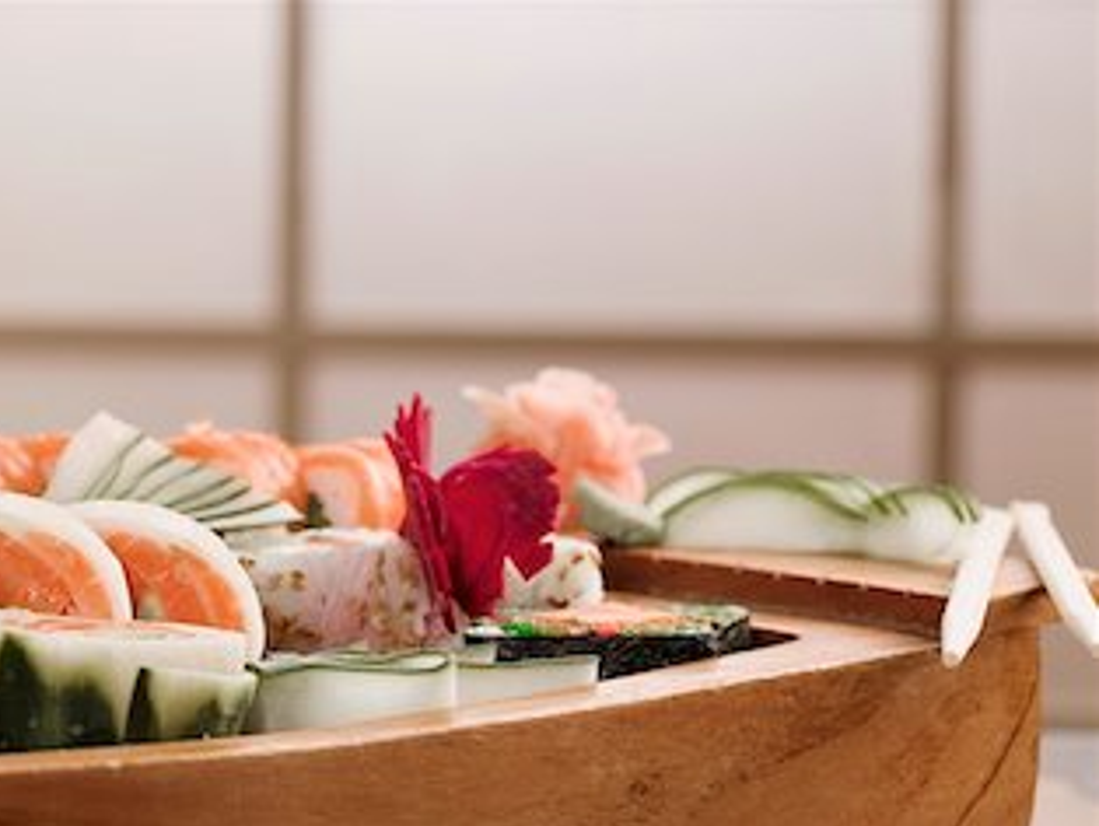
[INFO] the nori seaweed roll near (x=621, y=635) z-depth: 73.6 centimetres
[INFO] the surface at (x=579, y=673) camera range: 69.6 centimetres
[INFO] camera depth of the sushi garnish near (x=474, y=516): 77.2 centimetres
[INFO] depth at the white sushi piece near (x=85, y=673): 64.5 centimetres
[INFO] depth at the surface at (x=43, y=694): 64.4 centimetres
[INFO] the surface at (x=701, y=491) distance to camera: 93.0 centimetres
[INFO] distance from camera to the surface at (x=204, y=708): 65.1 centimetres
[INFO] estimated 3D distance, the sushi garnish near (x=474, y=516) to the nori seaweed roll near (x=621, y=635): 4.9 centimetres
